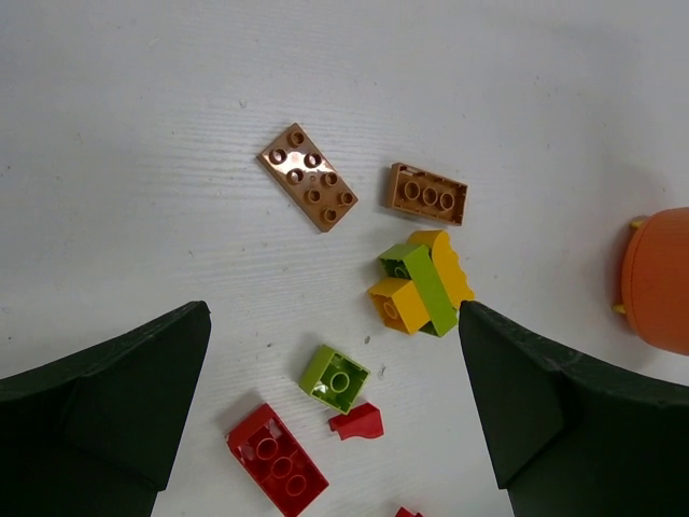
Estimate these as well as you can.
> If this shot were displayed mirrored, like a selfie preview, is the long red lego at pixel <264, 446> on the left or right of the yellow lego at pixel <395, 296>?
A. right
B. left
A
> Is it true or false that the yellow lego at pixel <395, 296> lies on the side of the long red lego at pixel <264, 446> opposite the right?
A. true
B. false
B
